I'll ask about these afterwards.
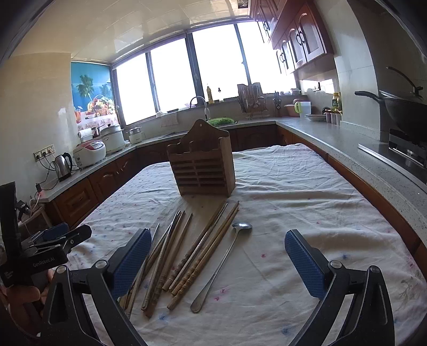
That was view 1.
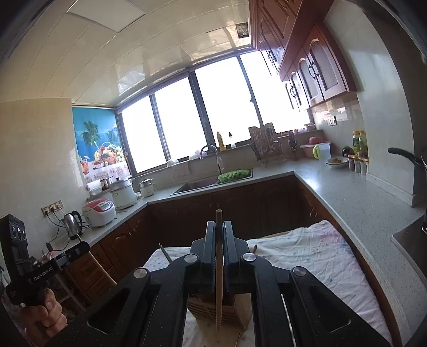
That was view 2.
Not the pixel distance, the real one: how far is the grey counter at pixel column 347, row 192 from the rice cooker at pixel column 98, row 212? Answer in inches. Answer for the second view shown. 64.2 inches
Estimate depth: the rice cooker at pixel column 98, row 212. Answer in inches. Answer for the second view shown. 41.8 inches
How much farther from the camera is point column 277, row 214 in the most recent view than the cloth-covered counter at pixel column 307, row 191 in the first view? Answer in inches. 39.0 inches
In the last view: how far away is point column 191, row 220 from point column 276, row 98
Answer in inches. 66.5 inches
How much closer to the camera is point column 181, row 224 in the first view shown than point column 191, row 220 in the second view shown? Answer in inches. 47.1 inches
